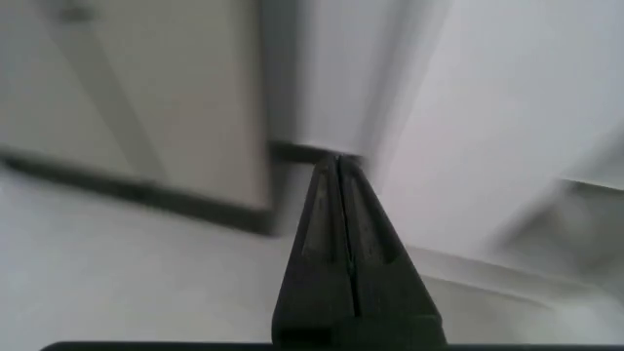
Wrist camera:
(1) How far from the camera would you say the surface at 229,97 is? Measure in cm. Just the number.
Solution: 41.8
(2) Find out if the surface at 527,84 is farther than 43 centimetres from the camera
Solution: no
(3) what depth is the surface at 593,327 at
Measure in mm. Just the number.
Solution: 731
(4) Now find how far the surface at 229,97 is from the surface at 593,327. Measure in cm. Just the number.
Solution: 93.5
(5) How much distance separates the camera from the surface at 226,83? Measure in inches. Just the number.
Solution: 15.8
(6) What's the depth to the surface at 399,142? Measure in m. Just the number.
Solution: 0.412
